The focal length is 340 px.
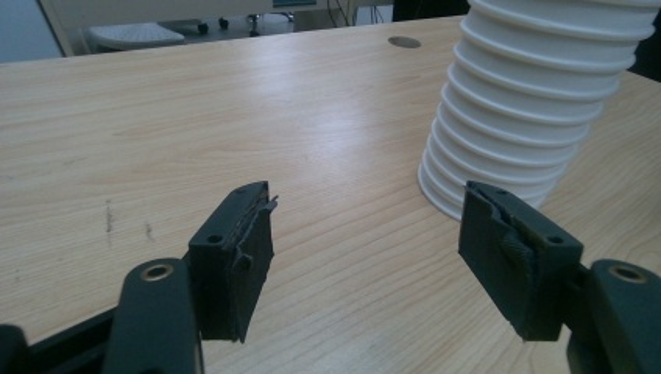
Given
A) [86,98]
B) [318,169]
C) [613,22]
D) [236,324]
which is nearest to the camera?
[236,324]

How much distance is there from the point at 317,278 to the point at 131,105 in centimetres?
24.6

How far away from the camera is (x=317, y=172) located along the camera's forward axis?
25.6 centimetres

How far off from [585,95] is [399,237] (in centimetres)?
12.2

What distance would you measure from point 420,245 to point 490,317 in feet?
0.179

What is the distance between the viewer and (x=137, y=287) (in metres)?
0.062

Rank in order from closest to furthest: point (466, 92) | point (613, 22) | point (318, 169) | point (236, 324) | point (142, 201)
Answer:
point (236, 324) < point (613, 22) < point (466, 92) < point (142, 201) < point (318, 169)

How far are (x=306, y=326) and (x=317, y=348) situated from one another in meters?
0.012

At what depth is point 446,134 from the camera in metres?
0.215

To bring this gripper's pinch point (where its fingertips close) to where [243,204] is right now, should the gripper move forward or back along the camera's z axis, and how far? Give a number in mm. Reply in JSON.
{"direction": "back", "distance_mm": 27}

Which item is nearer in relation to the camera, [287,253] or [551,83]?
[551,83]

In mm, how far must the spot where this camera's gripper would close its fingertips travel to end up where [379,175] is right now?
150

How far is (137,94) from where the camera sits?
12.69 inches

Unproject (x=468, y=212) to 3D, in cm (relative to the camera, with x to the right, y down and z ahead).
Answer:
(4.0, 0.8, 9.6)

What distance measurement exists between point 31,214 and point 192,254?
206 mm

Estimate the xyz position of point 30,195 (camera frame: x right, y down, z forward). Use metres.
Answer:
(-0.194, 0.006, 0.217)

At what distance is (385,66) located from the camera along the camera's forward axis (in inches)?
16.47

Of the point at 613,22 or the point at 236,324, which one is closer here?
the point at 236,324

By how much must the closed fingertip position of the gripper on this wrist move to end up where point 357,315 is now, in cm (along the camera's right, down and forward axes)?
(0.4, 6.0, 6.1)

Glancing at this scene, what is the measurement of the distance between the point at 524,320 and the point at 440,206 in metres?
0.164

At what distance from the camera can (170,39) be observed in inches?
66.85

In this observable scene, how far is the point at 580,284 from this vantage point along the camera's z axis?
0.067m

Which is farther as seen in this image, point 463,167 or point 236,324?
point 463,167

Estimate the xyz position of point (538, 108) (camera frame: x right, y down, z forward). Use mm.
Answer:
(106, -39, 169)

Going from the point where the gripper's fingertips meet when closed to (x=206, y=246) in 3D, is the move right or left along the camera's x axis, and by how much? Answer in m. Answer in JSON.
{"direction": "left", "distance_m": 0.036}

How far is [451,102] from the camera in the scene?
0.674 feet

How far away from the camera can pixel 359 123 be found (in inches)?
12.29
